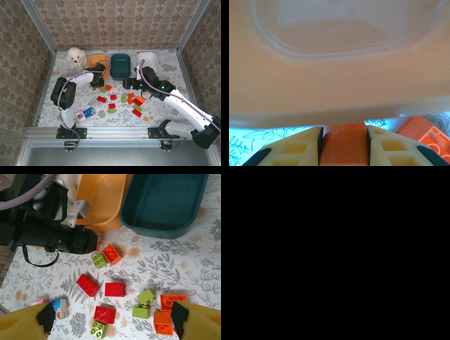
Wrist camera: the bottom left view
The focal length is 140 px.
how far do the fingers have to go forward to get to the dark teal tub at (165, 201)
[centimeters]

30.5

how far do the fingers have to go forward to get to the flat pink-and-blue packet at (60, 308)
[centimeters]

20.8

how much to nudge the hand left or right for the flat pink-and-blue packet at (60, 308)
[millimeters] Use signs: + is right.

-141

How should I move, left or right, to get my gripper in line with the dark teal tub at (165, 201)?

right

